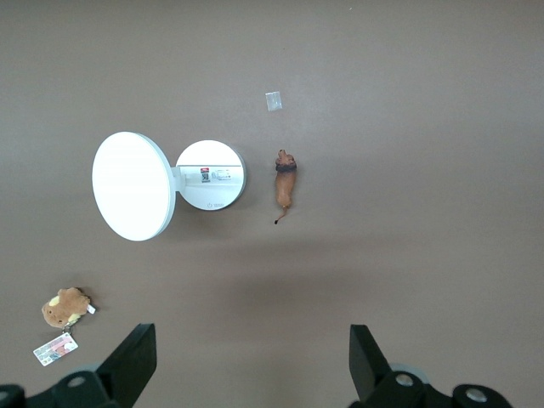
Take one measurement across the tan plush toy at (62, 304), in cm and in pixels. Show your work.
Actual size: about 5.7 cm
Edges: (55, 296), (77, 319)
Size in pixels = sqrt((77 - 55)^2 + (319 - 296)^2) = 32 px
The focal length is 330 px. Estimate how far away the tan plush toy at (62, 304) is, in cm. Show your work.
Depth = focal length * actual size / size in pixels = 330 * 5.7 / 32 = 58.8 cm
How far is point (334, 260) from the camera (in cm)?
59.1
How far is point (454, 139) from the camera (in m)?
0.55
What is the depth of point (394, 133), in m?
0.56
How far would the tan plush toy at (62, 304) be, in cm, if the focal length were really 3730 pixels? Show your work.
Depth = focal length * actual size / size in pixels = 3730 * 5.7 / 32 = 664.4 cm
